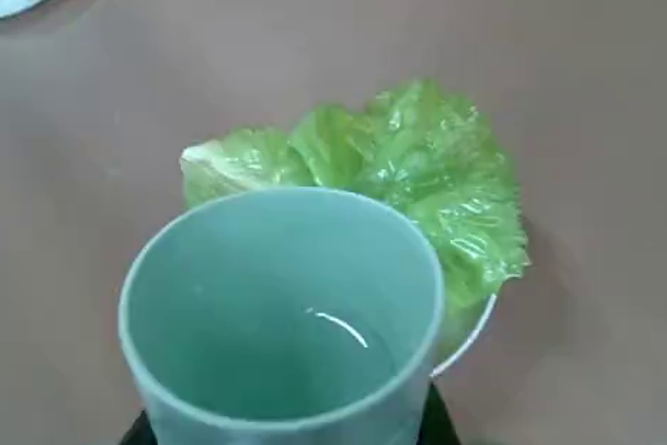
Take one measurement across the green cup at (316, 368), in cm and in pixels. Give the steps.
Actual span: about 5.6 cm
Edge pixels: (129, 368), (431, 368)
Span in pixels = 431 - 129 = 302 px
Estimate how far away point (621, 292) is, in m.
0.250
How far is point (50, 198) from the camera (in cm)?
39.2
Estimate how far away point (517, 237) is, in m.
0.220
